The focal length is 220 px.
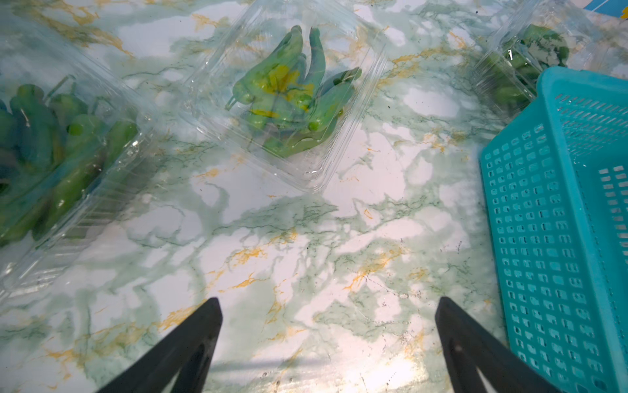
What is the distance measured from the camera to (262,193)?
0.22 m

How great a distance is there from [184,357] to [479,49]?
0.48 m

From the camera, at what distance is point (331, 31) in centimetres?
29.2

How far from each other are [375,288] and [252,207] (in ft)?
0.48

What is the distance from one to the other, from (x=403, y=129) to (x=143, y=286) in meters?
0.31

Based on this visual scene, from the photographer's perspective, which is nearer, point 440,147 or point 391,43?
point 440,147

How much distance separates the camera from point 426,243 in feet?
0.82

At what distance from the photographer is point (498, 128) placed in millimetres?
316

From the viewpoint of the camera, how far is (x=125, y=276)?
18.4 centimetres

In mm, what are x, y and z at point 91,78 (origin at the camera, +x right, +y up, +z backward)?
(-226, 97, -213)

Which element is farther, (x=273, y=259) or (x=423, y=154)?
(x=423, y=154)

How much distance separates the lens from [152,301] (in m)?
0.18

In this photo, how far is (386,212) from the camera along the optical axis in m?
0.25

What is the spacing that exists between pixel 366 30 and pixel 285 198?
0.25m

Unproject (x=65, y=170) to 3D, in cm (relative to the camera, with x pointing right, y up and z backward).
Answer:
(-16.0, 0.8, -13.5)

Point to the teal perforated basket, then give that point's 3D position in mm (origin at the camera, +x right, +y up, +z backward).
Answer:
[557, 204], at (199, -16, -188)

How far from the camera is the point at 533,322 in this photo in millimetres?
207

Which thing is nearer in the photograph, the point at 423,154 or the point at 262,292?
the point at 262,292
